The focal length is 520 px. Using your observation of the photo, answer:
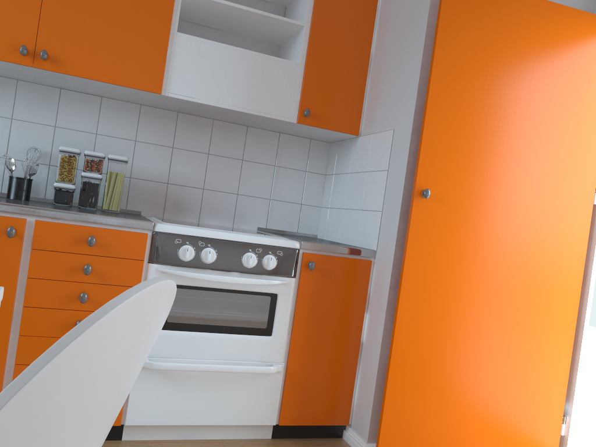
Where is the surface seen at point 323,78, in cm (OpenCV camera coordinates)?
(20, -68, 253)

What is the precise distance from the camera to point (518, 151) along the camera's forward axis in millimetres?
2186

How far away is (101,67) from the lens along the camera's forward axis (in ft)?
7.17

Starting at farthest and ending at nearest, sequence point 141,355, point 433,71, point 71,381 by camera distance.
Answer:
point 433,71 > point 141,355 > point 71,381

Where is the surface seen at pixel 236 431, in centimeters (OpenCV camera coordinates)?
(-19, 90, 217)

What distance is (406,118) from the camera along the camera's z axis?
7.32 ft

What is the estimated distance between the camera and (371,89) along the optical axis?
101 inches

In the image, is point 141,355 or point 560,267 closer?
point 141,355

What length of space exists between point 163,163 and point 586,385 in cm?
875

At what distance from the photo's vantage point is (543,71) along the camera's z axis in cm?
220

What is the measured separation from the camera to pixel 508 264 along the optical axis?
2194 millimetres

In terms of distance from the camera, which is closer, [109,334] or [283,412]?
[109,334]

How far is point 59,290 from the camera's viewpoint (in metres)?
1.88

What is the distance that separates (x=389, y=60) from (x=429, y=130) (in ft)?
1.78

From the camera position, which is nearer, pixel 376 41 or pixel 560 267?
pixel 560 267

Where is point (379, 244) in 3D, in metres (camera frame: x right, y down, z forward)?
(0.43, 0.12, 2.30)

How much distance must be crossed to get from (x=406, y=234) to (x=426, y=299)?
0.28 metres

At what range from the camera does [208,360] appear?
2081 mm

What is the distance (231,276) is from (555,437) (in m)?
1.61

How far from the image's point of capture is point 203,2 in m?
2.38

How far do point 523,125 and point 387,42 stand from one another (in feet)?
2.45

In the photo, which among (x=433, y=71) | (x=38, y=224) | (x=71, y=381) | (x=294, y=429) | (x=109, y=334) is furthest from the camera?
(x=294, y=429)

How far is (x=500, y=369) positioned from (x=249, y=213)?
143 cm
